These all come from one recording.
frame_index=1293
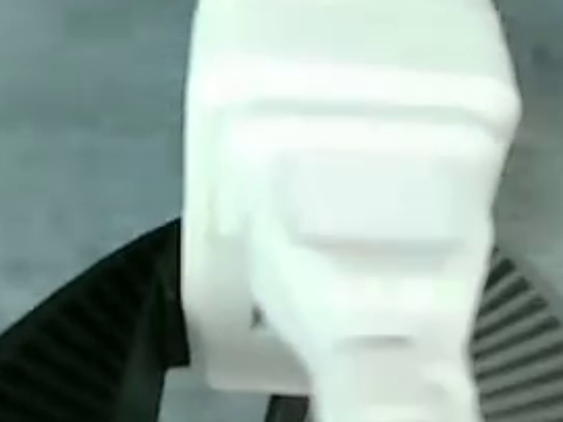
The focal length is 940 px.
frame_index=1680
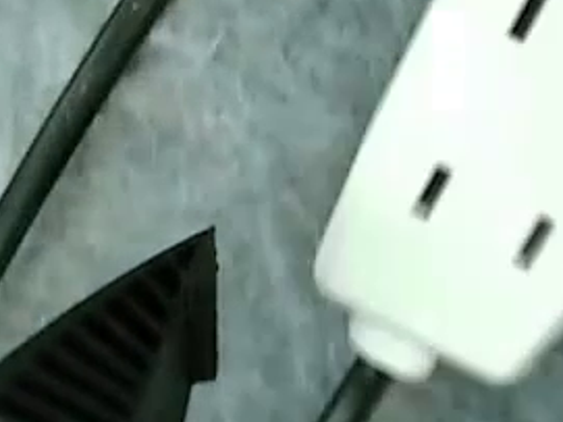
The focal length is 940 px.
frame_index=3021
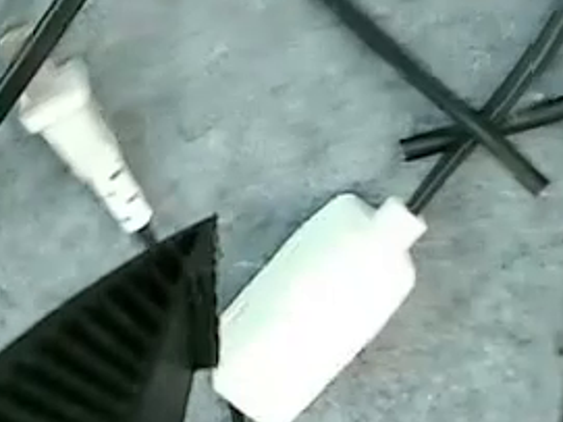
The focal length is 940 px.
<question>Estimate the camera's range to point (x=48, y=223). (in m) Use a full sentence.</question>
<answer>Judging by eye, point (x=48, y=223) is 0.224 meters from the camera.</answer>
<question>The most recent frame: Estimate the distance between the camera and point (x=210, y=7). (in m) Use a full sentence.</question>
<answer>Looking through the camera, point (x=210, y=7) is about 0.197 meters away.</answer>
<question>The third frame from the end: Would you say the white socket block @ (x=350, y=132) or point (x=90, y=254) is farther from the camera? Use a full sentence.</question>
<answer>Between the white socket block @ (x=350, y=132) and point (x=90, y=254), the greater distance from the camera belongs to point (x=90, y=254).</answer>
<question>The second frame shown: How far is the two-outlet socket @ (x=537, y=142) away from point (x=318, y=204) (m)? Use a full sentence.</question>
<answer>Taking depth into account, the two-outlet socket @ (x=537, y=142) and point (x=318, y=204) are 0.036 meters apart.</answer>
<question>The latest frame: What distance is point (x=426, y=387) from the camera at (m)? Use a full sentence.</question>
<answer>Measured from the camera, point (x=426, y=387) is 0.244 meters away.</answer>
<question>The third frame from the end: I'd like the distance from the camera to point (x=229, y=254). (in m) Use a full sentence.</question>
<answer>The depth of point (x=229, y=254) is 0.105 meters.</answer>
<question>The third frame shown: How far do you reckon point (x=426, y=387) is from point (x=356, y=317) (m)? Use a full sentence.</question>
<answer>The actual distance between point (x=426, y=387) and point (x=356, y=317) is close to 0.048 meters.</answer>
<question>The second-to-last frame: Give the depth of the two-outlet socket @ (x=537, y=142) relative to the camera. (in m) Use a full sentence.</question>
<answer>Seen from the camera, the two-outlet socket @ (x=537, y=142) lies at a depth of 0.100 meters.</answer>
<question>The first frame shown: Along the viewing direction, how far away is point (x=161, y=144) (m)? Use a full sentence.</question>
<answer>The camera is separated from point (x=161, y=144) by 0.126 meters.</answer>
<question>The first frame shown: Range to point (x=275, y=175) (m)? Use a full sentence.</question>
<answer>Point (x=275, y=175) lies at roughly 0.091 meters from the camera.</answer>
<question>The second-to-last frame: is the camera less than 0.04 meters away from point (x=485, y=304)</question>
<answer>No</answer>
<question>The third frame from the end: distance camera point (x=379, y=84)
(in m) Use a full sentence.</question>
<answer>The estimated depth of point (x=379, y=84) from the camera is 0.090 meters.</answer>
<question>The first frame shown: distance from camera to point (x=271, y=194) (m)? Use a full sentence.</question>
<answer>The depth of point (x=271, y=194) is 0.090 meters.</answer>
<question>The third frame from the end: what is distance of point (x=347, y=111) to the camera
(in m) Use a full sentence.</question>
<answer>In camera coordinates, point (x=347, y=111) has a depth of 0.091 meters.</answer>
